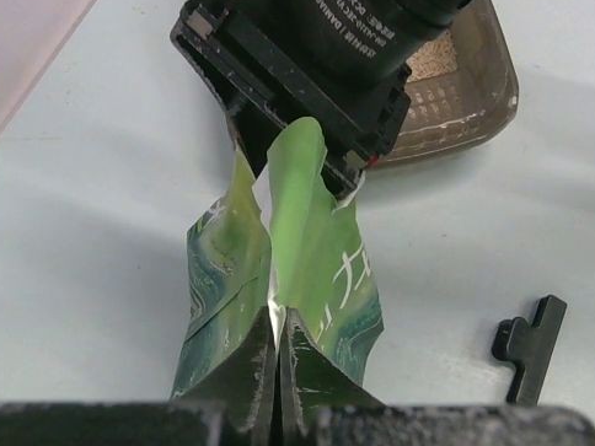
<question>How much deeper does the spot at (81,392) sit in the image than the spot at (283,415)? Answer in inches. Answer in a sentence.</question>
<answer>The range offset of the spot at (81,392) beyond the spot at (283,415) is 13.2 inches.</answer>
<question>For the spot at (481,218) and the spot at (552,367), whose distance to the camera is larger? Answer in a sentence.</question>
<answer>Ranking the spot at (481,218) and the spot at (552,367) by depth, the farther comes out as the spot at (481,218).</answer>
<question>What is the depth value of the spot at (129,278)? Answer in inches. Answer in a sentence.</question>
<answer>The z-distance from the camera to the spot at (129,278) is 17.8 inches.</answer>
<question>Distance of the spot at (412,17) from the lens? Answer in inches. Answer in a sentence.</question>
<answer>The spot at (412,17) is at a depth of 6.9 inches.</answer>
<question>What depth does the camera see the spot at (0,366) at? Answer in inches. Answer in a sentence.</question>
<answer>Relative to the camera, the spot at (0,366) sits at a depth of 16.7 inches.</answer>
